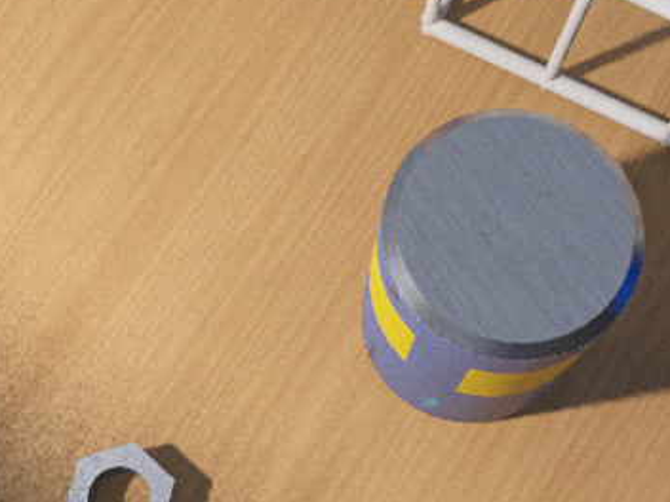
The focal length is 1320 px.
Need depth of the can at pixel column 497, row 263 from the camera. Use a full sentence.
The camera is separated from the can at pixel column 497, row 263 by 360 mm.
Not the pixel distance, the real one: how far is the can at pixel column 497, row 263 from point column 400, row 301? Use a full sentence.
The distance separating the can at pixel column 497, row 263 and point column 400, row 301 is roughly 29 mm.
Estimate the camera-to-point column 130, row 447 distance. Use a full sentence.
Point column 130, row 447 lies at roughly 434 mm from the camera.
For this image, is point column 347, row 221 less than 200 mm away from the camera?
Nope.
